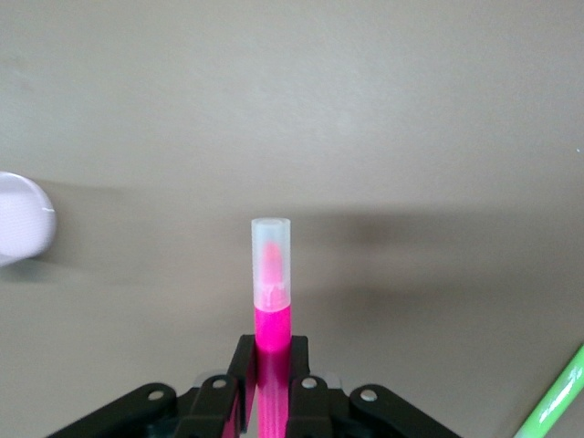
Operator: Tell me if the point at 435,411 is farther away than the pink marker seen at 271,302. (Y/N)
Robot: Y.
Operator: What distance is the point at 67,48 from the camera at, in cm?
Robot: ~29.7 cm.
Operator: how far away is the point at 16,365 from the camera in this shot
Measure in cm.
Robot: ~36.3 cm.
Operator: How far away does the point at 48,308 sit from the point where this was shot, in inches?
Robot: ~13.6 in.
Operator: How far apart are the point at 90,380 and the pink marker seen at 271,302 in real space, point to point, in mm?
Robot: ~320 mm.
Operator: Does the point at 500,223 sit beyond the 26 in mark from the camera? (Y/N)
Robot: N.
